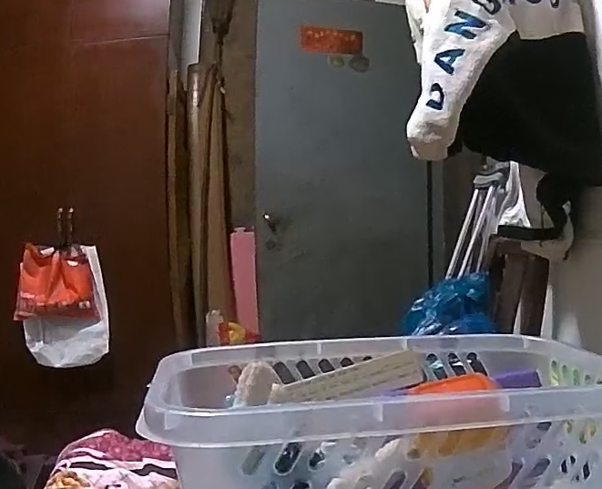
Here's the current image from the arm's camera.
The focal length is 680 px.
point (465,270) vs point (107,300) nearer camera = point (465,270)
point (262,157) distance from viewpoint (metres) = 2.80
viewer distance to point (203,263) (metres) = 2.76
line length point (107,300) to point (596,294) (metres) = 1.72
distance point (60,206) to point (45,330) (metres) = 0.45
est. distance point (465,270) to point (203,263) (metres) = 1.16
